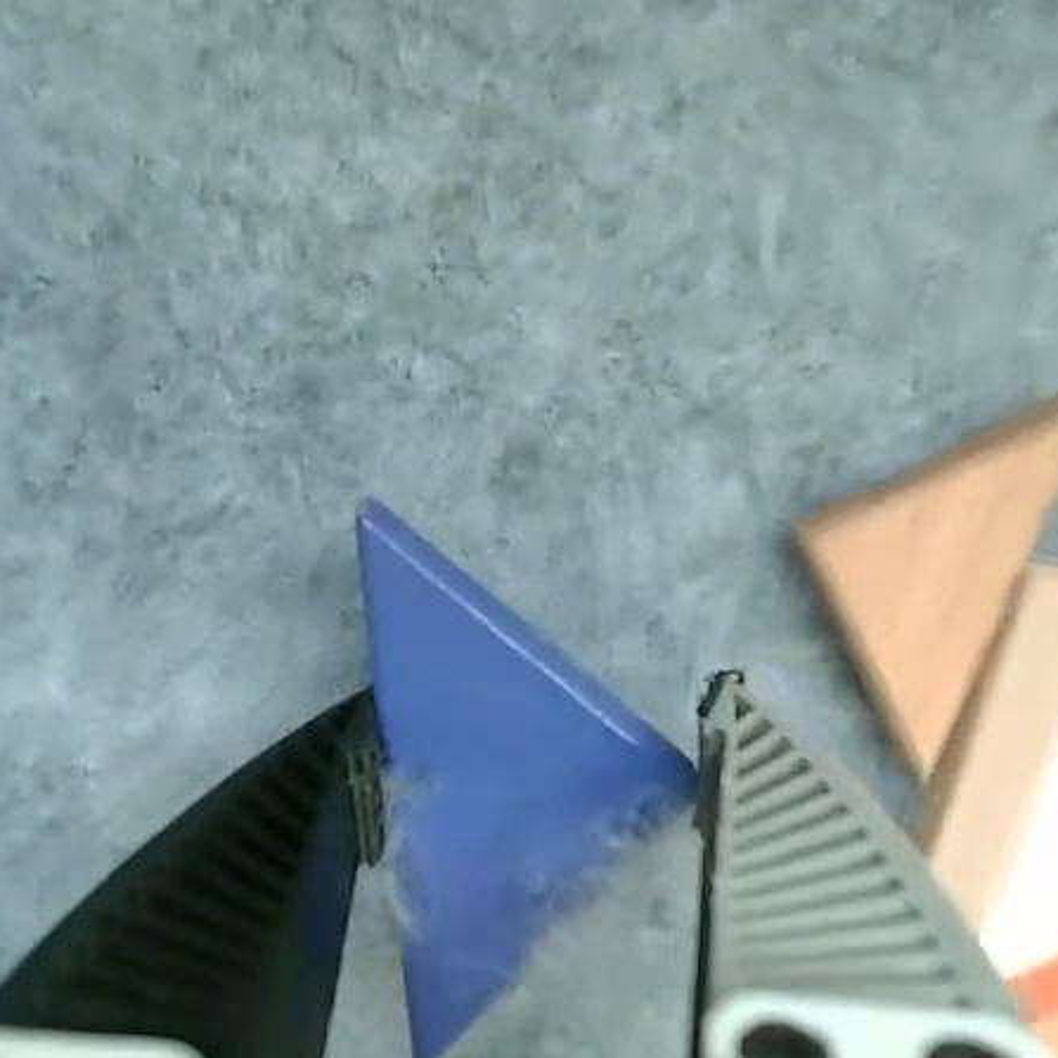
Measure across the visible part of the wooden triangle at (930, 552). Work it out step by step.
Real span ~ 2.1 cm
Opposite edges: (828, 506), (1009, 588)
Span in the image = sqrt((1009 - 828)**2 + (588 - 506)**2) = 199 px
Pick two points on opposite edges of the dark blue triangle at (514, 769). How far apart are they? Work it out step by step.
Real span ~ 3.4 cm
Opposite edges: (389, 783), (679, 753)
Span in the image = sqrt((679 - 389)**2 + (783 - 753)**2) = 292 px
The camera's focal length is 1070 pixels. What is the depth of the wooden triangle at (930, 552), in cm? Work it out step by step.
Depth = focal length * real span / span in the image = 1070 * 2.1 / 199 = 11.3 cm
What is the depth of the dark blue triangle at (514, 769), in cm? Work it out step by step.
Depth = focal length * real span / span in the image = 1070 * 3.4 / 292 = 12.5 cm
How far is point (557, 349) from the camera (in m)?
0.123
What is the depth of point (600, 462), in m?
0.126
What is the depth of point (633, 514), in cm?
12.8
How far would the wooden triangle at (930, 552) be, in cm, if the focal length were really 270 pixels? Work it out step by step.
Depth = focal length * real span / span in the image = 270 * 2.1 / 199 = 2.8 cm
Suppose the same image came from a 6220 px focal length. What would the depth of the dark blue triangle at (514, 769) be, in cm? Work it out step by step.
Depth = focal length * real span / span in the image = 6220 * 3.4 / 292 = 72.4 cm
